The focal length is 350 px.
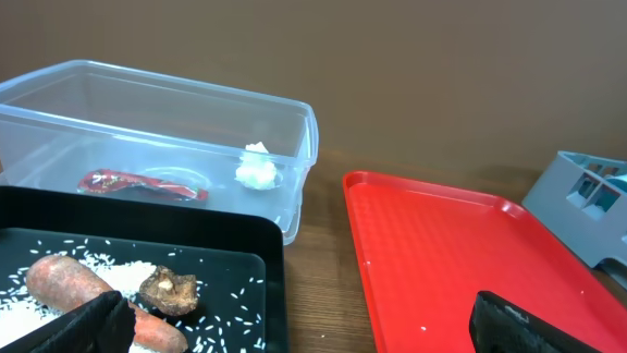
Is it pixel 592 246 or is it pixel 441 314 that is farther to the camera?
pixel 592 246

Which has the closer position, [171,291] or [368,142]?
[171,291]

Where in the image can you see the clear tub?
[19,101]

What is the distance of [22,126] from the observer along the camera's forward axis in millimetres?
307

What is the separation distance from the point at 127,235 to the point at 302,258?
0.172 metres

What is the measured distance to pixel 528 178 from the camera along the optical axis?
68.0 cm

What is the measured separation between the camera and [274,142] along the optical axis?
0.503 m

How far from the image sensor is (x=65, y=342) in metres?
0.068

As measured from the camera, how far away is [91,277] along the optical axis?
0.818 feet

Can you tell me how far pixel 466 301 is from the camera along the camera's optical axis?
359 millimetres

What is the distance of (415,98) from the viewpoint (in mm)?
596

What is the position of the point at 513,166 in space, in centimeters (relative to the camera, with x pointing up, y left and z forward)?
(1.9, -37.1, 66.7)

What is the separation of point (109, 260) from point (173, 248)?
55 millimetres

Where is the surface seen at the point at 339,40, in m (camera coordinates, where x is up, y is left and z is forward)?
(0.207, -0.039, 0.547)

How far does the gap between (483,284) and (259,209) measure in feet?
0.844

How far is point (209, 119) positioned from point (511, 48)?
1.559ft

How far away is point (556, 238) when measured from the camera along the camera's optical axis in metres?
0.536

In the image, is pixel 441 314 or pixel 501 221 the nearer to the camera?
pixel 441 314
